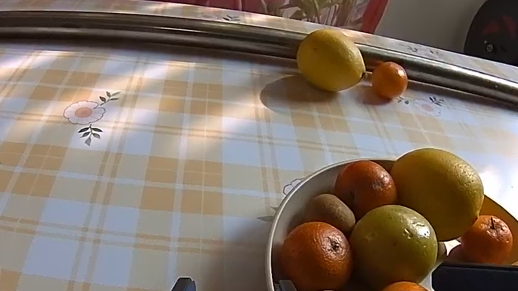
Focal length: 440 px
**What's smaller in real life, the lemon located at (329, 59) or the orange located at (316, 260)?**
orange

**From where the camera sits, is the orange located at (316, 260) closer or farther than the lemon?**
closer

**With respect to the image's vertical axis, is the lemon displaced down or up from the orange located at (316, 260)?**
up

